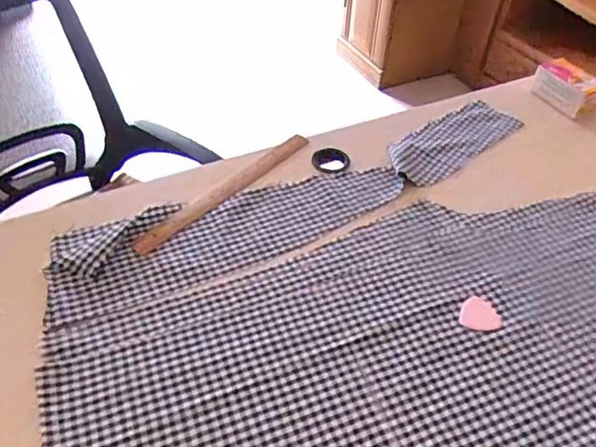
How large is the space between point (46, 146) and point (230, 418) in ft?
2.536

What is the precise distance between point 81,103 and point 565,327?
0.968 m

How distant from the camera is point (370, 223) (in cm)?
69.7

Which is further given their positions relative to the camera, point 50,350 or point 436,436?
point 50,350

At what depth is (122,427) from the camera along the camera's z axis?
49.6cm

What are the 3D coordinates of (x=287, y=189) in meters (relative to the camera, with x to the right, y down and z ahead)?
(-0.015, -0.049, 0.734)

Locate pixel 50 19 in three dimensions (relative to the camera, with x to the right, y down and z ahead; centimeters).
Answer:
(-46.0, -38.0, 95.0)

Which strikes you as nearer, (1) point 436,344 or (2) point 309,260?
(1) point 436,344

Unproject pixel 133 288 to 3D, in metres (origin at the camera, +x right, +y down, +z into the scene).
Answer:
(-0.196, 0.077, 0.610)

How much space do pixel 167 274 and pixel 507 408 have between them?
407 mm

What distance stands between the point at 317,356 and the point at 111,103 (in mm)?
775

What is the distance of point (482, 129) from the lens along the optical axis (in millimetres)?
851

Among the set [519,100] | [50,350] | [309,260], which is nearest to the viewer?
[50,350]

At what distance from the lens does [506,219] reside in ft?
2.299

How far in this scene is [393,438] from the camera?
495 millimetres

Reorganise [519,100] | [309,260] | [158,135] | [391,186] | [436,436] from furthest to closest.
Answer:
1. [158,135]
2. [519,100]
3. [391,186]
4. [309,260]
5. [436,436]

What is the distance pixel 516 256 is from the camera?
66.5 cm

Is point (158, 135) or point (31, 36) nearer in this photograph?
point (31, 36)

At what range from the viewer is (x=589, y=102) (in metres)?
0.872

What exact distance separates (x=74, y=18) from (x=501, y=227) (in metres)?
0.832

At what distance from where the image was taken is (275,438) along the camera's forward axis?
493mm

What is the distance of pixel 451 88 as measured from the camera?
7.731 feet

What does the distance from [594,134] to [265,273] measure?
628mm
